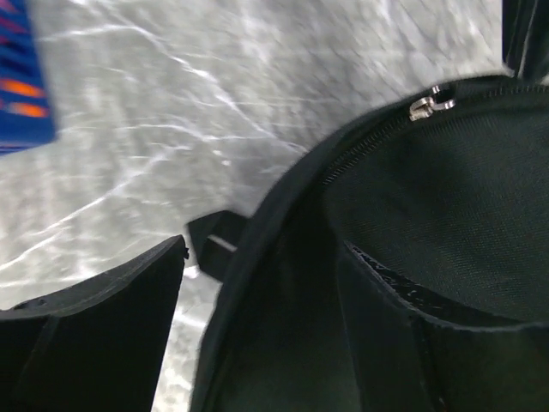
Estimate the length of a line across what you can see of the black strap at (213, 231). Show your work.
Actual size ≈ 4.9 cm
Edge pixels: (199, 266), (223, 210)
Size in the image = √((223 − 199)² + (266 − 210)²) = 61 px
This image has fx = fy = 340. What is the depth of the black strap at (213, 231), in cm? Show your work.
Distance = focal length × actual size ÷ size in the image = 340 × 4.9 ÷ 61 = 27.3 cm
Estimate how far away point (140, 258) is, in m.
0.117
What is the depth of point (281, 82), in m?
0.246
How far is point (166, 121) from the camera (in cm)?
26.1
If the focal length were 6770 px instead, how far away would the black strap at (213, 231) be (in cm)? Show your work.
Distance = focal length × actual size ÷ size in the image = 6770 × 4.9 ÷ 61 = 543.8 cm
